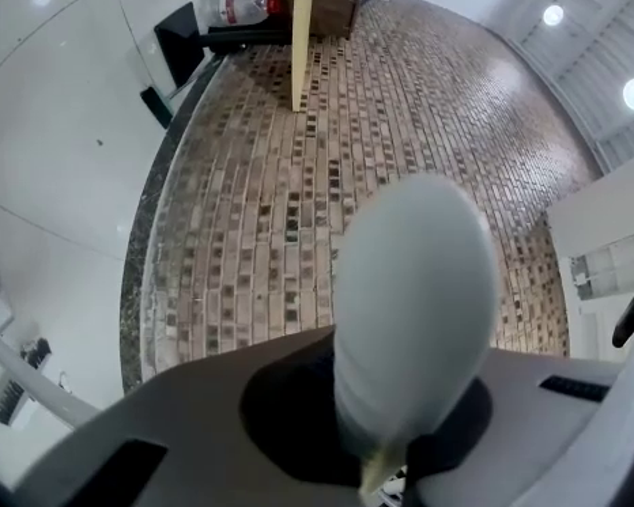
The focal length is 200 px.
Please report the distance between the lens and the spot at 215,283. I need it in centimeters. Answer: 78.6 centimetres
Say the depth of the spot at 502,339. I need it in centimeters. Answer: 74.5 centimetres
What's the depth of the spot at 257,171 in this frame? I need it in centimeters. Answer: 89.0 centimetres
How far does the camera sit from the spot at 419,45? I need it in centimeters. Answer: 131.7 centimetres
